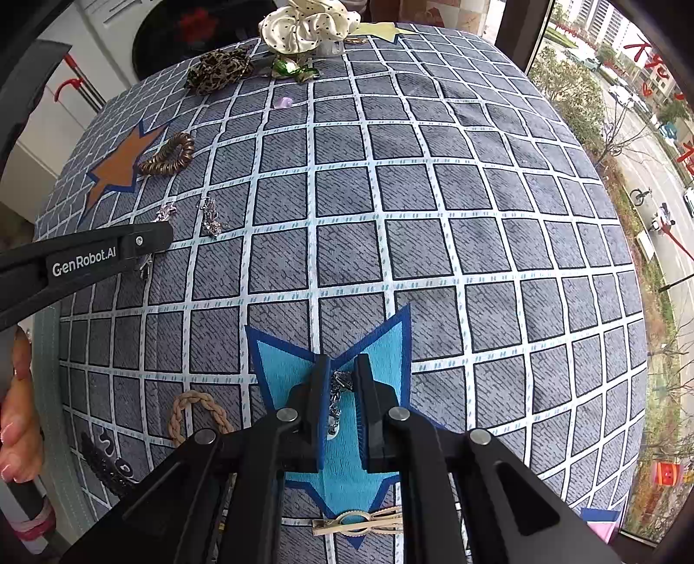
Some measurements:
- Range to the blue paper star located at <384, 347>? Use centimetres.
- 13.1 centimetres.
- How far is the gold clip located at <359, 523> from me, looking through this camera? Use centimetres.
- 10.4 centimetres.
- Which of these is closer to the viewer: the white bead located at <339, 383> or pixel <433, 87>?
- The white bead located at <339, 383>.
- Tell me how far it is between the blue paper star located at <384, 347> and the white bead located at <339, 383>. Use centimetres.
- 2.9 centimetres.
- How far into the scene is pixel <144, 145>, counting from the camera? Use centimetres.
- 19.7 centimetres.
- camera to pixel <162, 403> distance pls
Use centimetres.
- 13.0 centimetres.
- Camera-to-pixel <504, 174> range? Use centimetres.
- 15.4 centimetres.
